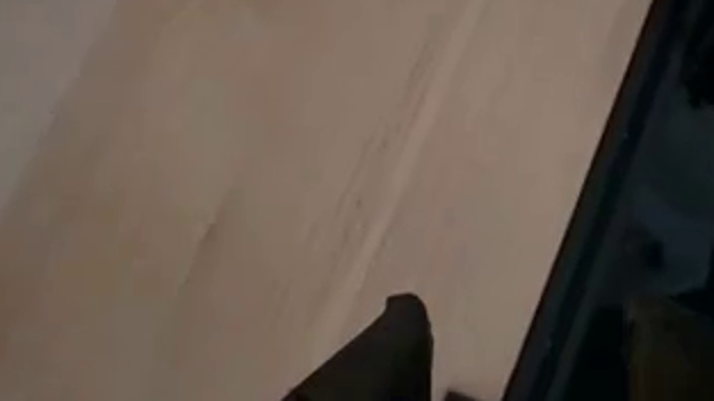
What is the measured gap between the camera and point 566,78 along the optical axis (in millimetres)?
252

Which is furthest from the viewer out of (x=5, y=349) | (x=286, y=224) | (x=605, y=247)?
(x=605, y=247)

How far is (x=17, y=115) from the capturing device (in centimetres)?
20.0

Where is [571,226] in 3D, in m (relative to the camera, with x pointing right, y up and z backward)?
(0.075, -0.009, -0.249)

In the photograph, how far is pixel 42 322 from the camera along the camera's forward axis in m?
0.20

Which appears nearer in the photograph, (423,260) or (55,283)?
(55,283)

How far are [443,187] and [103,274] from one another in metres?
0.10

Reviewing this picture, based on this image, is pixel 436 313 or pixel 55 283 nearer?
pixel 55 283

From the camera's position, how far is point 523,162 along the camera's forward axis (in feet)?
0.80

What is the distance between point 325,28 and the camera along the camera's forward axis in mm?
226

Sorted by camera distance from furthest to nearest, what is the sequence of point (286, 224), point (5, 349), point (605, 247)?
point (605, 247), point (286, 224), point (5, 349)

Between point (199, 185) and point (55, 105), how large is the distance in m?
0.04

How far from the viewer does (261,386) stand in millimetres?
215

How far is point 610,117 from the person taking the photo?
25.6 cm

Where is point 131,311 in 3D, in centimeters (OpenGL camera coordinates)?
(-5.9, -3.0, -20.6)

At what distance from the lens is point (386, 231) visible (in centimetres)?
22.9

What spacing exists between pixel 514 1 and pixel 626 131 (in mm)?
62

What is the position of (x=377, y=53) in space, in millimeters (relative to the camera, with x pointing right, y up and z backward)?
(7, 45, -230)

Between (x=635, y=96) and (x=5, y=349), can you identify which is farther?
(x=635, y=96)

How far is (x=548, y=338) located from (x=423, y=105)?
0.293ft

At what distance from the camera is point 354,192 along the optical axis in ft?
0.74

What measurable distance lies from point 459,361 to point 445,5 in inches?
4.52
